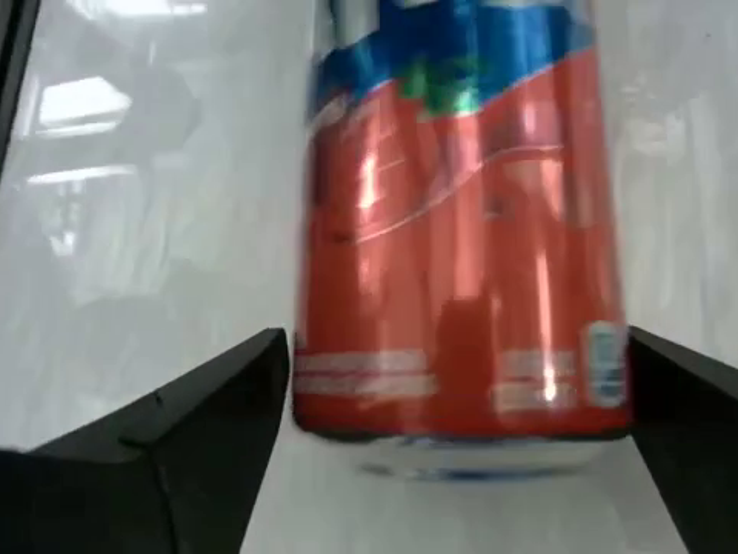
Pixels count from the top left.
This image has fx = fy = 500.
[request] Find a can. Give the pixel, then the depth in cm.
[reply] (460,231), 7.7 cm
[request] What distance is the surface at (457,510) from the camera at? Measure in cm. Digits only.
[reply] 12.4
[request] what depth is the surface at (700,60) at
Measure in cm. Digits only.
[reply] 12.9
